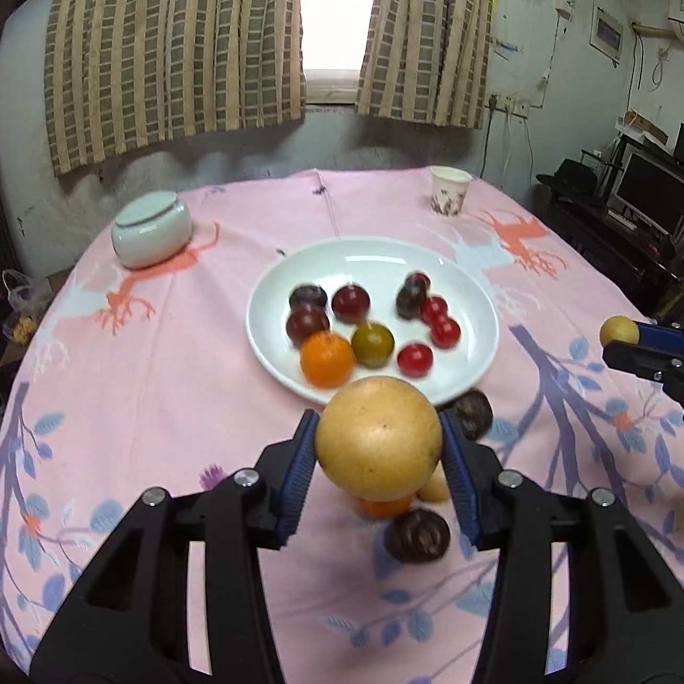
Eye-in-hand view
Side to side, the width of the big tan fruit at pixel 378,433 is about 4.2cm.
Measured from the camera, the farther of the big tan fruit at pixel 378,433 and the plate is the plate.
